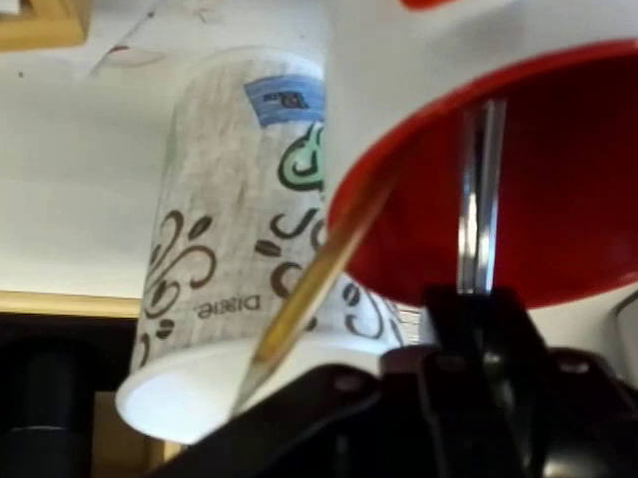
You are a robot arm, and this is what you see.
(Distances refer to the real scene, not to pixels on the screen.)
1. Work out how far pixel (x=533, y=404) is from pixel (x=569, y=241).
6.9cm
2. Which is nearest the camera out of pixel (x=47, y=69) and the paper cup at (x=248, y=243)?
the paper cup at (x=248, y=243)
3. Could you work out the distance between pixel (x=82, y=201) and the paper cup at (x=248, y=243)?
13.9cm
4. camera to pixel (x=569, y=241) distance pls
18.2cm
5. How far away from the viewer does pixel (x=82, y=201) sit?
30.9cm
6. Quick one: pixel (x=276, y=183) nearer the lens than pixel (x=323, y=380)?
no
